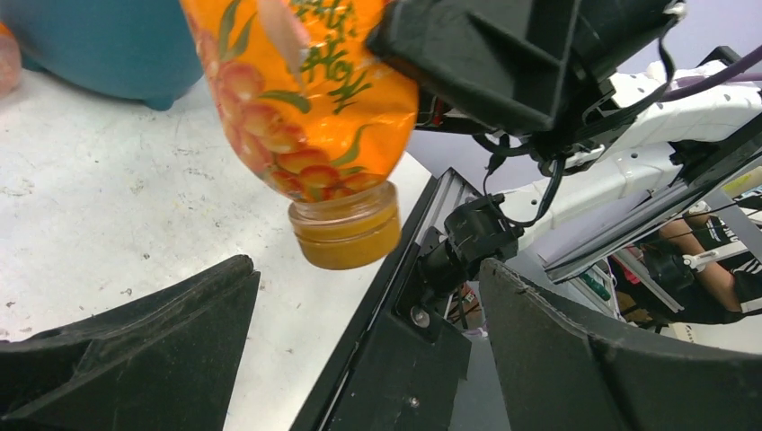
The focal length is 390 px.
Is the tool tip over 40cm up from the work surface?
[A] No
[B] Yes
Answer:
[A] No
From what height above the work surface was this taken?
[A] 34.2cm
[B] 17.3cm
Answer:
[A] 34.2cm
